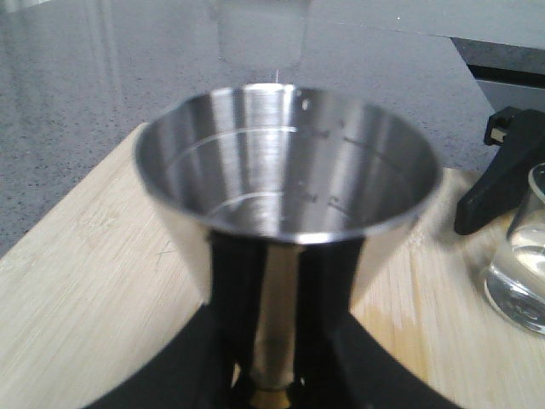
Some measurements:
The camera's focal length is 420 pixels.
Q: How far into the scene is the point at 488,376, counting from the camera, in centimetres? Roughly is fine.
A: Somewhere near 16 centimetres.
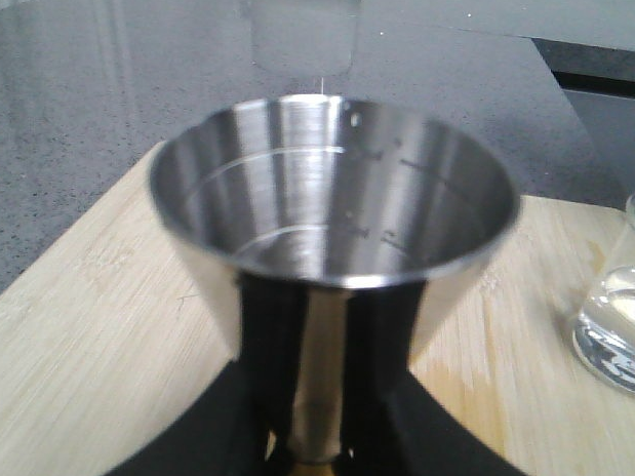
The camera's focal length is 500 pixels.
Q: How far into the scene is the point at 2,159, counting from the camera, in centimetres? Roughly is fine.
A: Somewhere near 31 centimetres.
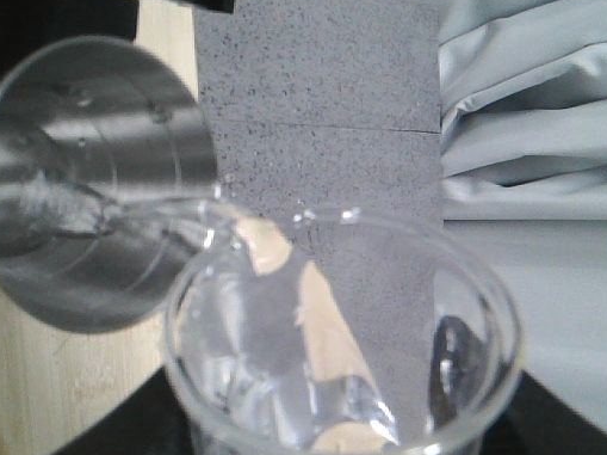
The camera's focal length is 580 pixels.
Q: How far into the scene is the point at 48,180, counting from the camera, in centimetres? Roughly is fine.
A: Somewhere near 11 centimetres.
